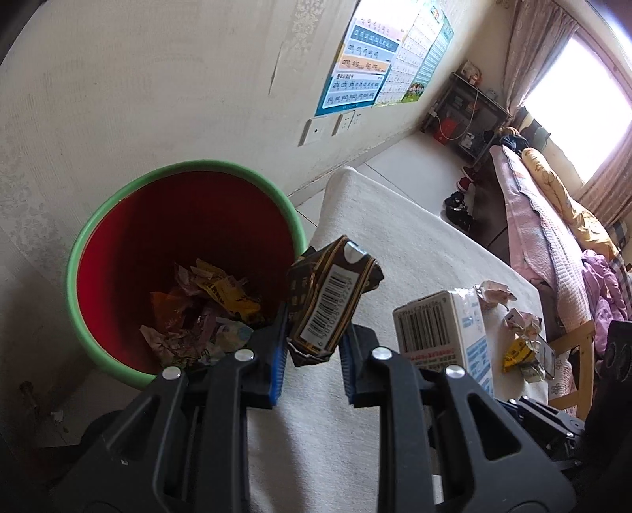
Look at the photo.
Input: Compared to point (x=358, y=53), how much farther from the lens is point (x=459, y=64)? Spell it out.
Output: Forty-one inches.
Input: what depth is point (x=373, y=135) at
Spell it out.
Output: Forty-four inches.
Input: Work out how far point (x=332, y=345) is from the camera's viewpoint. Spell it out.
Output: Four inches.
